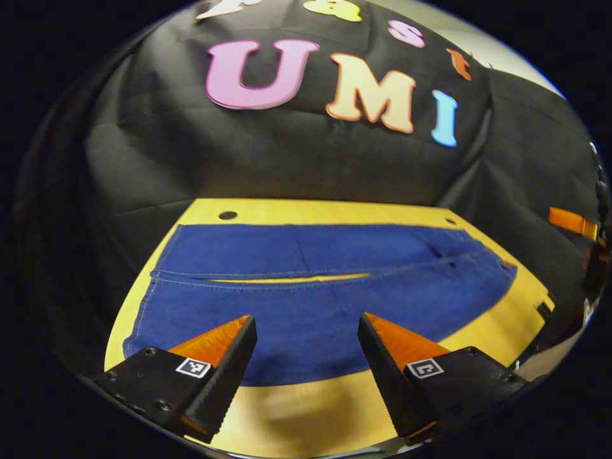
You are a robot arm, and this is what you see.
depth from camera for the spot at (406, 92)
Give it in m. around 0.463 metres
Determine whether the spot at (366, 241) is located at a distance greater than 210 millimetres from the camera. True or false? true
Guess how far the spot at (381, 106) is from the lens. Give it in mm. around 490 millimetres
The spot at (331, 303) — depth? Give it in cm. around 28.0 centimetres
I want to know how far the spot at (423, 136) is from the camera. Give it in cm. around 54.8 centimetres
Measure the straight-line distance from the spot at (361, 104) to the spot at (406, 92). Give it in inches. around 7.4 inches
